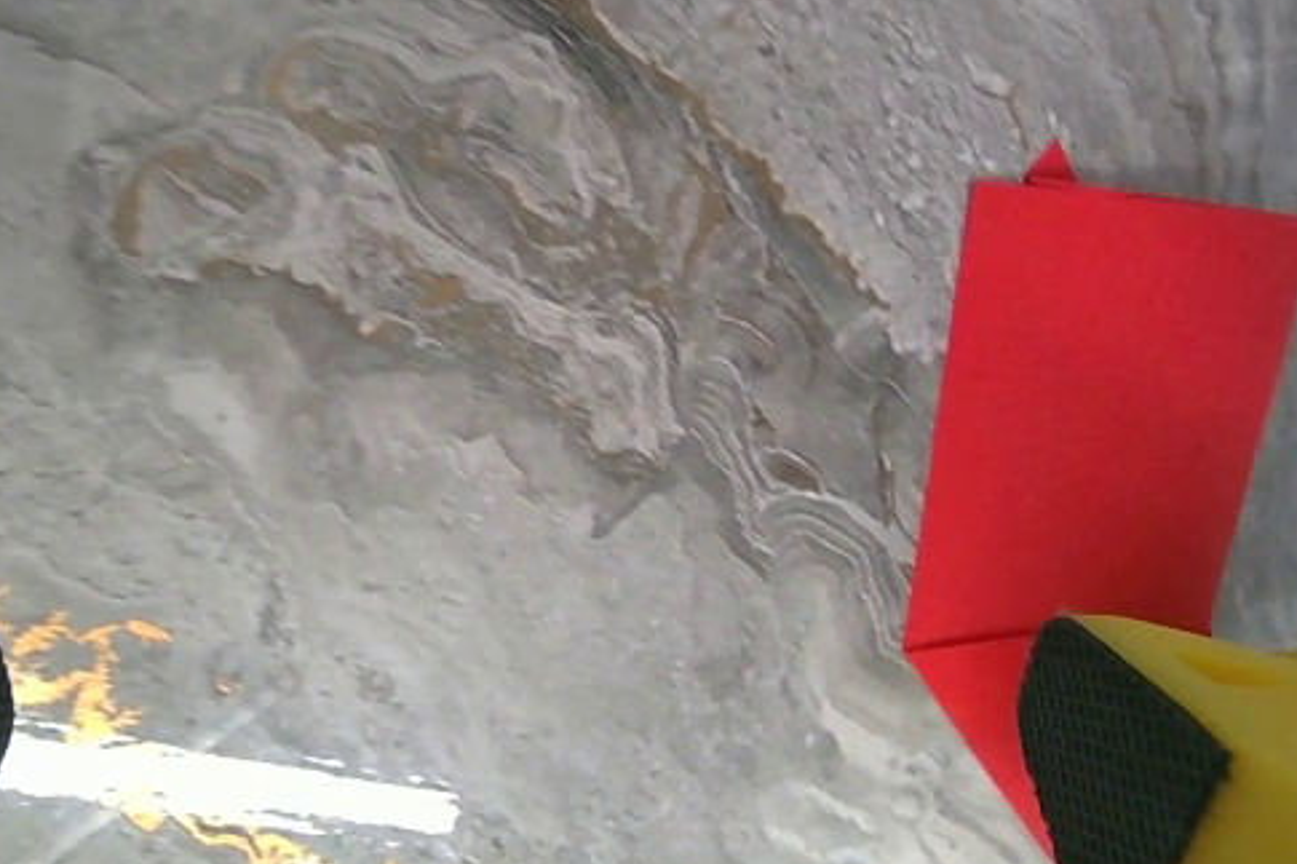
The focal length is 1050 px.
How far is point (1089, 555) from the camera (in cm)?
24.0
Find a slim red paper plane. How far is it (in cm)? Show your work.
Pixel: (1121, 319)
Opposite edges: (988, 771), (1150, 197)
Span in pixels = √((1150 − 988)² + (771 − 197)²) = 596 px
Physical span ≈ 13.4 cm
Depth = focal length × physical span / span in pixels = 1050 × 13.4 / 596 = 23.6 cm
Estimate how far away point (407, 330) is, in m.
0.15
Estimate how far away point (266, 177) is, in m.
0.14
